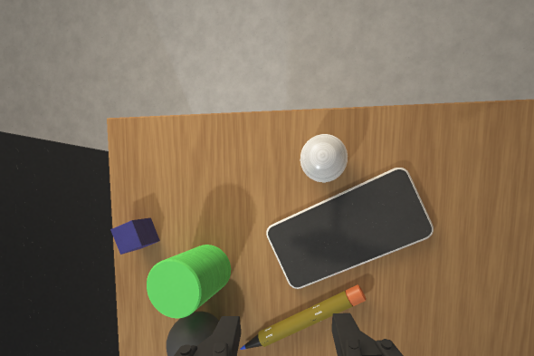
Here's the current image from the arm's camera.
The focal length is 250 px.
How much left-right adjustment before the fingers are lined up with the ball near (324, 158)? Round it. Write numbers in words. three centimetres to the right
Does the ray from the fingers go within 4 centimetres of the cylinder? nope
Align with the block near (135, 235): left or right? left
